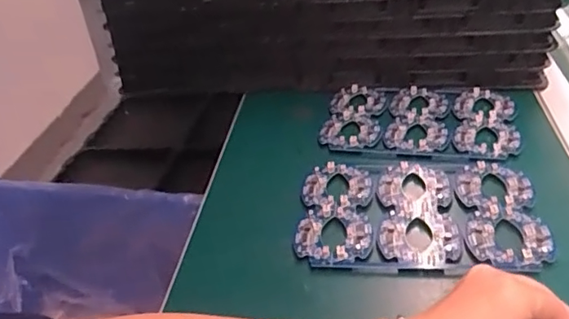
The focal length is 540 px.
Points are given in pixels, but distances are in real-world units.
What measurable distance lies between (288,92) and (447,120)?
19.8cm

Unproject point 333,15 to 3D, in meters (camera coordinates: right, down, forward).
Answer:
(0.056, -0.165, 0.626)

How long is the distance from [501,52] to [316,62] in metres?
0.214

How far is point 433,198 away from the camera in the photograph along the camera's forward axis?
48.6 centimetres

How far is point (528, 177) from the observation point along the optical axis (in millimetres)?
493

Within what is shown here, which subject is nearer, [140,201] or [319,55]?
[319,55]

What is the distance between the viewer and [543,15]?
1.983 ft

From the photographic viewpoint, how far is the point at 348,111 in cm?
62.2

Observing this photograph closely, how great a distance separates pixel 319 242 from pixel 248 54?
1.027 ft

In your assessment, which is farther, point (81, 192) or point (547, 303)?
point (81, 192)

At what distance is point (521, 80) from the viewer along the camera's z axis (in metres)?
0.650

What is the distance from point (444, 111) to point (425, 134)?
59mm

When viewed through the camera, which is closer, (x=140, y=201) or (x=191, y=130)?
(x=140, y=201)

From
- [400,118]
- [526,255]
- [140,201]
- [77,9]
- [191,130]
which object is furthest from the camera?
[77,9]

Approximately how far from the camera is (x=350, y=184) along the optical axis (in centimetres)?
51.2

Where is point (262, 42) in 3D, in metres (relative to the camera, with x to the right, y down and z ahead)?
(-0.027, -0.141, 0.655)

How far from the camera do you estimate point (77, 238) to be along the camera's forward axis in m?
0.882

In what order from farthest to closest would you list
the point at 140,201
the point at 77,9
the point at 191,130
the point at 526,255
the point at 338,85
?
the point at 77,9 → the point at 191,130 → the point at 140,201 → the point at 338,85 → the point at 526,255

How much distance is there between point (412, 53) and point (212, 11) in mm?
241

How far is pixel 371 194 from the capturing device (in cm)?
50.0

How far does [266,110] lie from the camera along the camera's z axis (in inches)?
26.46

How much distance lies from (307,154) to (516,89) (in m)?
0.274

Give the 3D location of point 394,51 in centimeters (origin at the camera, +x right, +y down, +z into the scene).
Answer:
(13.0, -12.8, 64.5)
